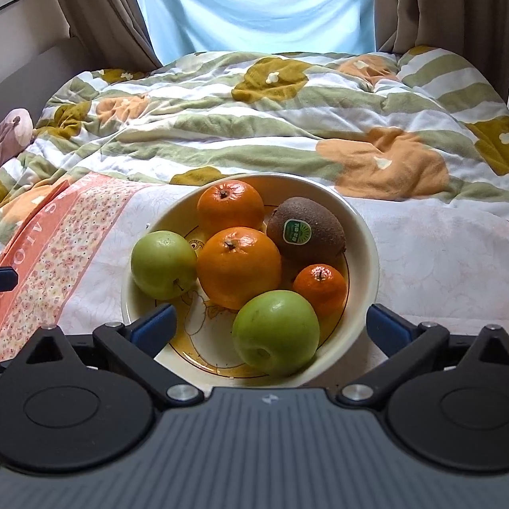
What gripper opening do I need for the brown kiwi at column 305, row 232? (Unit: inches) Digits only.
Answer:
1.9
Pick the nearer of the orange at column 239, row 265 and the light blue cloth at column 185, row 22.
Answer:
orange
Compute the depth of the brown kiwi at column 305, row 232 in camera coordinates. (Unit: inches) Digits only.
Answer:
8.3
Tell me the distance between the camera and the bowl at column 201, row 353. (Unit: inches) Digits only.
Answer:
8.0
